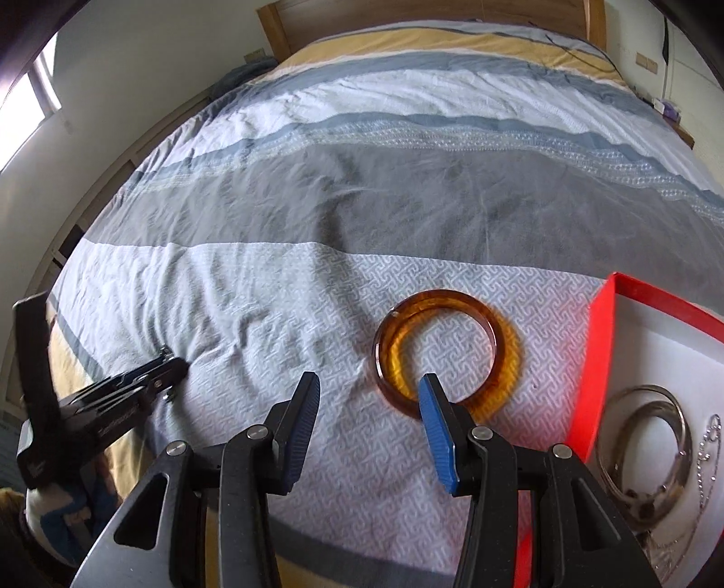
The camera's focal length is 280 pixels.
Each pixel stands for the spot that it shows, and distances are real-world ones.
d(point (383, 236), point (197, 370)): 0.169 m
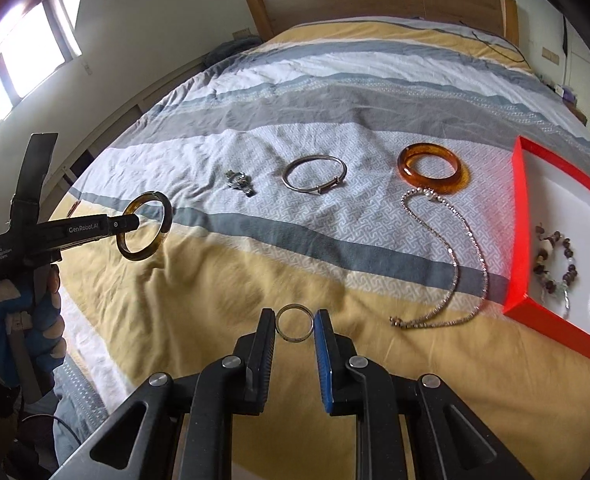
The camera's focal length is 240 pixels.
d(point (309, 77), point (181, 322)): 0.547 m
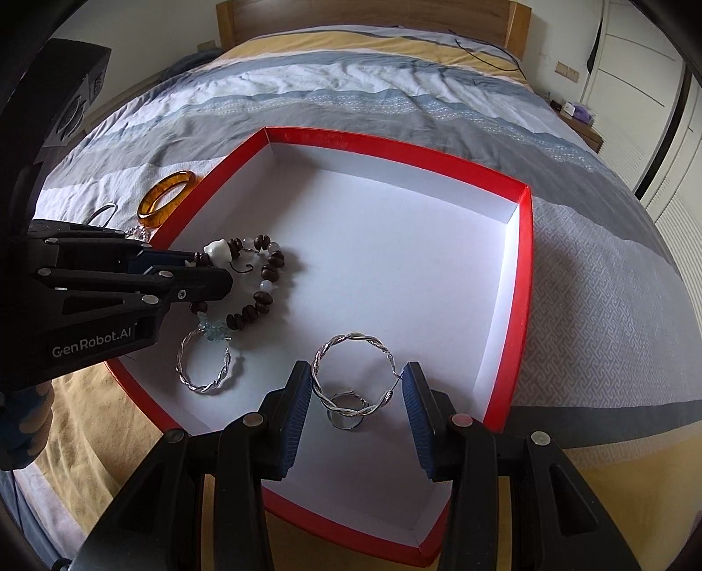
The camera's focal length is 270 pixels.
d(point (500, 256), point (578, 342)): 0.076 m
